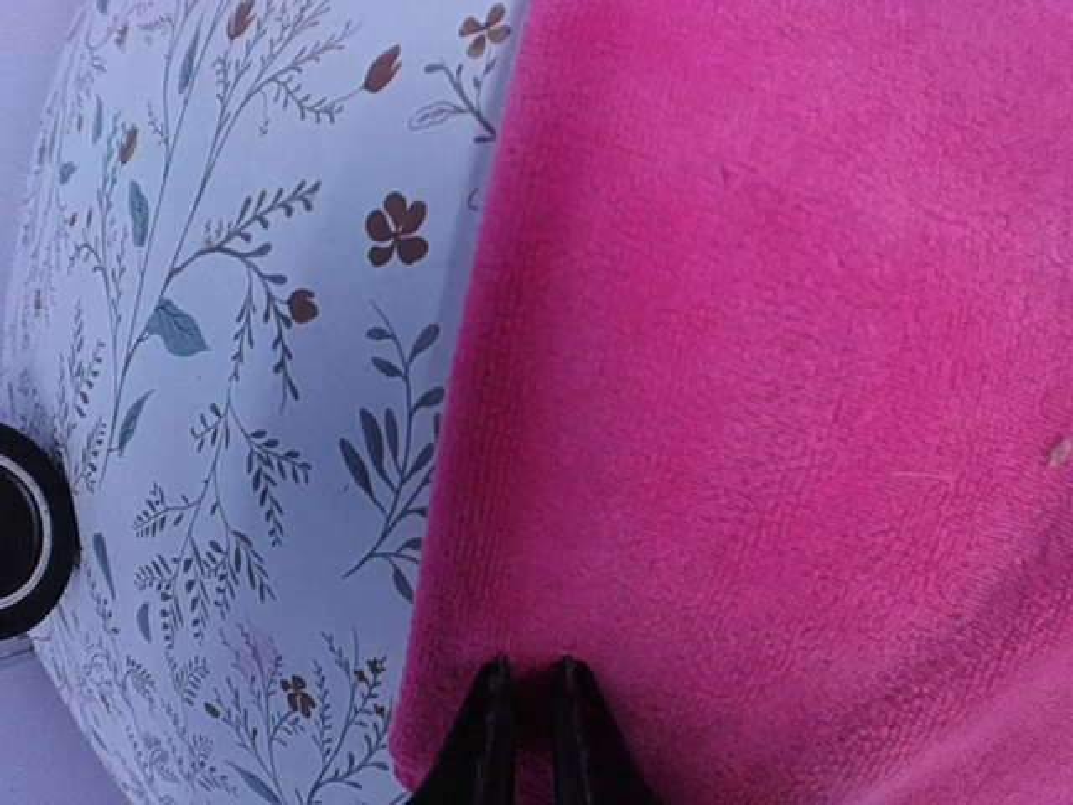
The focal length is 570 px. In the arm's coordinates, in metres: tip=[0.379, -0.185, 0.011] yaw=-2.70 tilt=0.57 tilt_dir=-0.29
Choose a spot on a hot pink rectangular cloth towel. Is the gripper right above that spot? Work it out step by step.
Hot pink rectangular cloth towel: at (755, 477)
Spot straight below the gripper: (534, 684)
Gap right in the image ≈ 0.034 m
Gap up in the image ≈ 0.042 m
Image right, in the arm's axes = (cos(yaw), sin(yaw)) = (cos(-2.70), sin(-2.70)) = (-0.904, -0.427)
Image up, in the arm's axes = (-sin(yaw), cos(yaw)) = (0.427, -0.904)
Move = gap right * image right + gap up * image up = 0.034 * (-0.904, -0.427) + 0.042 * (0.427, -0.904) = (-0.013, -0.052) m
Target = tip + move = (0.379, -0.185) + (-0.013, -0.052) = (0.366, -0.237) m
Length of the move = sqrt((-0.013)^2 + (-0.052)^2) = 0.054 m
Lined up (within 0.02 m)? 0.054 >= 0.02, so no
